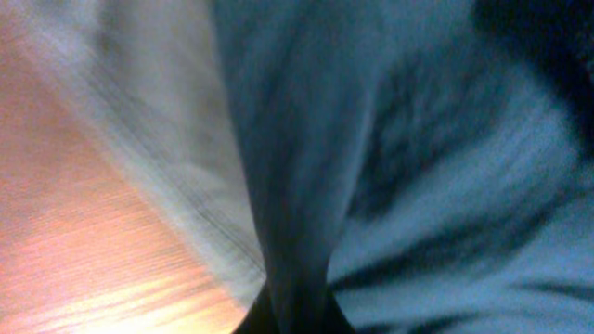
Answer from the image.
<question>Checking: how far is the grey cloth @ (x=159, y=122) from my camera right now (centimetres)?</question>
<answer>around 16.7 centimetres</answer>
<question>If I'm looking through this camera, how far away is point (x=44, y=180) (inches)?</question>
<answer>around 6.7 inches</answer>
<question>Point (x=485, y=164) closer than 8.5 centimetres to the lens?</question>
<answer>no</answer>
